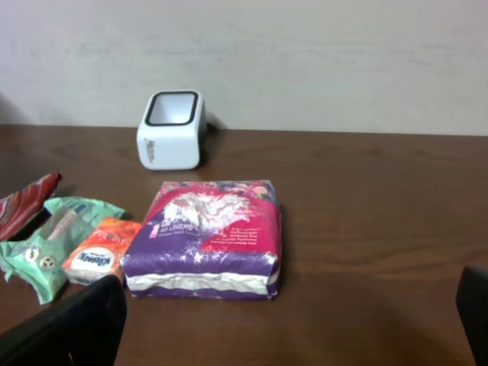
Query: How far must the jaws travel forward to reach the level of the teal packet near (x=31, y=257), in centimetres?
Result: 16.0 cm
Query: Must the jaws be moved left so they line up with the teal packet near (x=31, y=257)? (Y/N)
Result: Y
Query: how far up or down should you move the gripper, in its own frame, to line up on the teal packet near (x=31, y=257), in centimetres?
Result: down 11.0 cm
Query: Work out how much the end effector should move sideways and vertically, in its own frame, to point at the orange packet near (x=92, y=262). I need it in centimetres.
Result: left 16.9 cm, then down 11.3 cm
